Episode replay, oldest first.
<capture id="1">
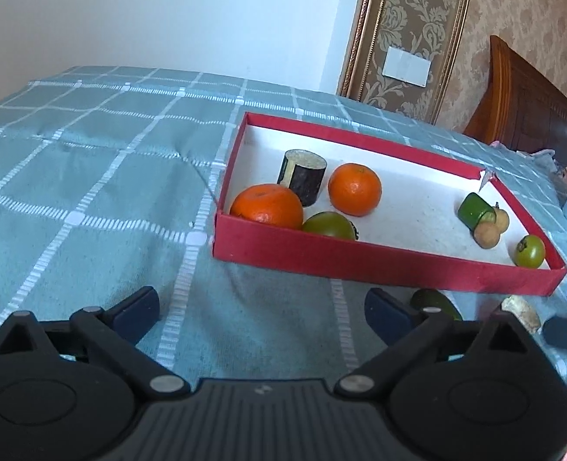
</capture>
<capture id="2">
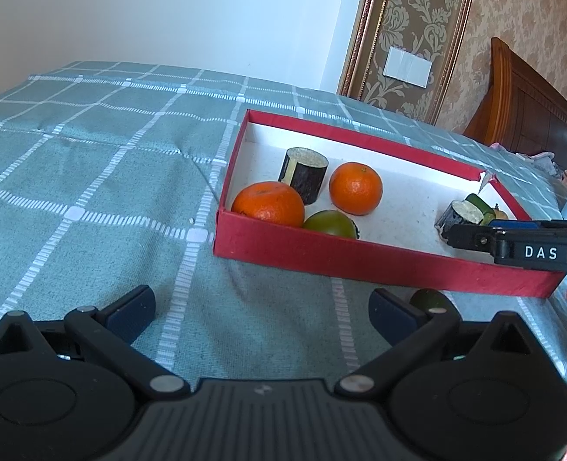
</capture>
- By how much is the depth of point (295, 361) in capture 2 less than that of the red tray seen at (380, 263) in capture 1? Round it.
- 4 cm
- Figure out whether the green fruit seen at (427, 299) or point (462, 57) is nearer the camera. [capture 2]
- the green fruit seen at (427, 299)
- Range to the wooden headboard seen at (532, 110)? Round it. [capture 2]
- 104 cm
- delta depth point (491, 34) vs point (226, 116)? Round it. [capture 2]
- 48 cm
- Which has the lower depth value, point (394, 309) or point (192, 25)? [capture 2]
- point (394, 309)
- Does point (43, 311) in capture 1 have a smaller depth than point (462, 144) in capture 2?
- yes
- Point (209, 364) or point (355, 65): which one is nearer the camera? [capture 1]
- point (209, 364)
